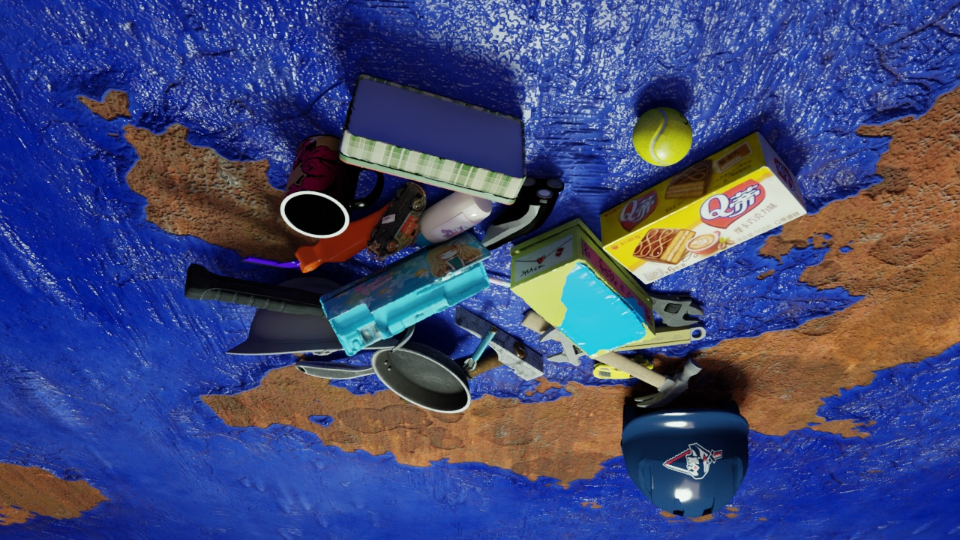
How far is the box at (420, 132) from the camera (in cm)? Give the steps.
Opposite edges: (346, 117), (525, 167)
Real span ≈ 20.9 cm
Span in the image = √((525 − 346)² + (167 − 117)²) = 186 px
Focal length ≈ 690 px
Distance = focal length × real span / span in the image = 690 × 20.9 / 186 = 77.5 cm
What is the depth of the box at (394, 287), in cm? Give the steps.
Opposite edges: (332, 328), (490, 253)
Real span ≈ 23.4 cm
Span in the image = √((490 − 332)² + (328 − 253)²) = 175 px
Distance = focal length × real span / span in the image = 690 × 23.4 / 175 = 92.3 cm
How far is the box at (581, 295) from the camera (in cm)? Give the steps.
Opposite edges: (532, 238), (629, 344)
Real span ≈ 21.0 cm
Span in the image = √((629 − 532)² + (344 − 238)²) = 144 px
Distance = focal length × real span / span in the image = 690 × 21.0 / 144 = 100.6 cm
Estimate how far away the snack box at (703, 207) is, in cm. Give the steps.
Opposite edges: (614, 257), (790, 170)
Real span ≈ 25.2 cm
Span in the image = √((790 − 614)² + (257 − 170)²) = 196 px
Distance = focal length × real span / span in the image = 690 × 25.2 / 196 = 88.7 cm
